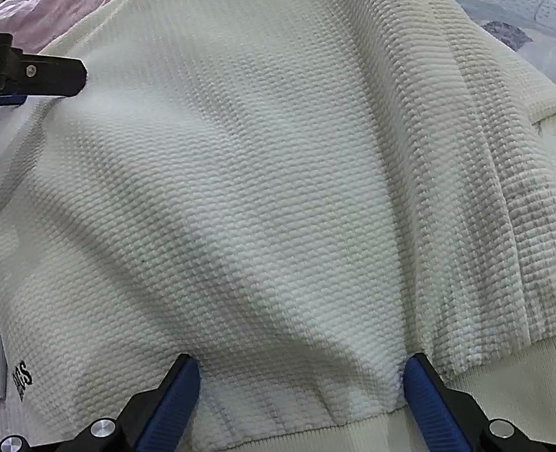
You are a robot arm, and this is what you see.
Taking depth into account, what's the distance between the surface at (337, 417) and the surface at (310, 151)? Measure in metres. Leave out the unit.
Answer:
0.09
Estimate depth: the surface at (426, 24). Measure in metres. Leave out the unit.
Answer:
0.10
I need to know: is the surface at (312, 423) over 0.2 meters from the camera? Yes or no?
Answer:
no
